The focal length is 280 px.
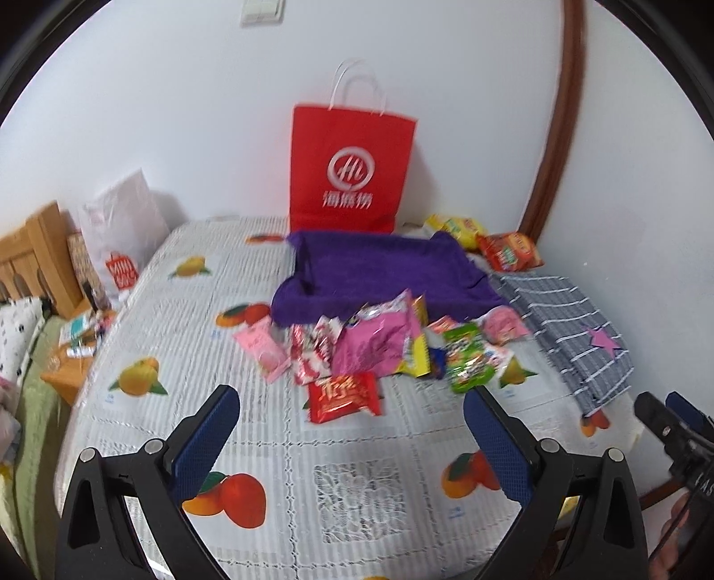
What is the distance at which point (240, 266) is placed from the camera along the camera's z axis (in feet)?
1.45

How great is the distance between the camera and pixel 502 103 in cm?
46.4

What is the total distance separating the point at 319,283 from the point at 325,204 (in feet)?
0.60

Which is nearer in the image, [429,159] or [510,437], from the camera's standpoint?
[510,437]

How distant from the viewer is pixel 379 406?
0.854 feet

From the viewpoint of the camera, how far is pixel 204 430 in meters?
0.08

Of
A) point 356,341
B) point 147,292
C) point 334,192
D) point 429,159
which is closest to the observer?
point 356,341

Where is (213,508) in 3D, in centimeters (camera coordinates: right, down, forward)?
(-12.0, 17.2, 16.8)

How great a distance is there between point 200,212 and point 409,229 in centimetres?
52.2

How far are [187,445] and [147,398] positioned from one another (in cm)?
25.2

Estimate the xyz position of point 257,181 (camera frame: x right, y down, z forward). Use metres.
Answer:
(-0.216, -0.292, 0.555)

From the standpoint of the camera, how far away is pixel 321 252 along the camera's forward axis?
19.32 inches

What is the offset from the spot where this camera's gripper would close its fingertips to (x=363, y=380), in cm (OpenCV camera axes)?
(1.2, 3.9, 14.9)

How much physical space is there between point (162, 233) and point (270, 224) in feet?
0.87

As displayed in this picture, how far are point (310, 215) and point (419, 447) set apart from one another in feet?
1.48

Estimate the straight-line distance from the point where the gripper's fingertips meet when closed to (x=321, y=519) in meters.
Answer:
0.15

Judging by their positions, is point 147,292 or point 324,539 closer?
point 324,539

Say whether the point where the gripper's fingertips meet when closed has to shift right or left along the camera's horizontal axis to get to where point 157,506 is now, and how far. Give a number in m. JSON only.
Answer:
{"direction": "left", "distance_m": 0.046}

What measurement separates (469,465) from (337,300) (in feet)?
0.82

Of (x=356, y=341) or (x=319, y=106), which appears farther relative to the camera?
(x=319, y=106)

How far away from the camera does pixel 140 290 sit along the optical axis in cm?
36.4

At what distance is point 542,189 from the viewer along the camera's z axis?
0.61 m

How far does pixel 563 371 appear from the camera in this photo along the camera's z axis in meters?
0.32

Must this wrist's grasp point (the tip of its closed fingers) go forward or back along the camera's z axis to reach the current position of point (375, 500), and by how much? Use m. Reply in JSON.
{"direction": "forward", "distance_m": 0.067}

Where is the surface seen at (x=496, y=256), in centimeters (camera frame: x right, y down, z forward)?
(31.6, -11.6, 53.6)

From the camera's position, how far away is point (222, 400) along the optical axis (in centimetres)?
9.2

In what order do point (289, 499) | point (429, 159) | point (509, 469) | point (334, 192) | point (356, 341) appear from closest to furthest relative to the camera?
point (509, 469) < point (289, 499) < point (356, 341) < point (334, 192) < point (429, 159)
